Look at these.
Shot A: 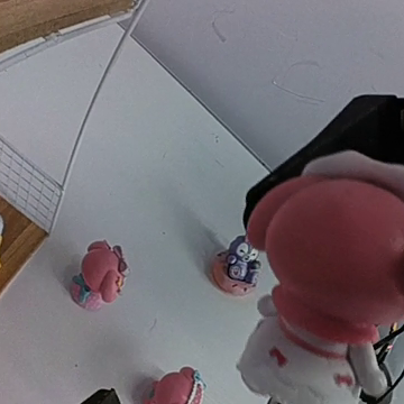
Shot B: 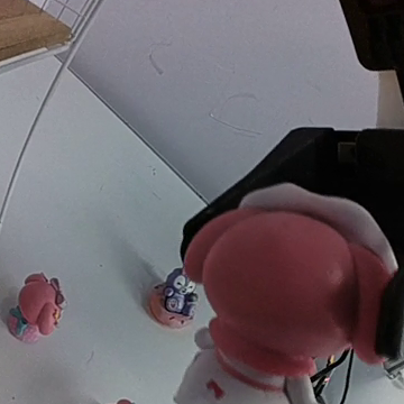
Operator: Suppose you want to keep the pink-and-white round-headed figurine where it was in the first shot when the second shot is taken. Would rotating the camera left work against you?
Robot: No.
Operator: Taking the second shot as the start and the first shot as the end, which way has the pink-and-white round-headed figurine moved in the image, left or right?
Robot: Right.
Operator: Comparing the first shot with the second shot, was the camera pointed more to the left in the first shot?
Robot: Yes.
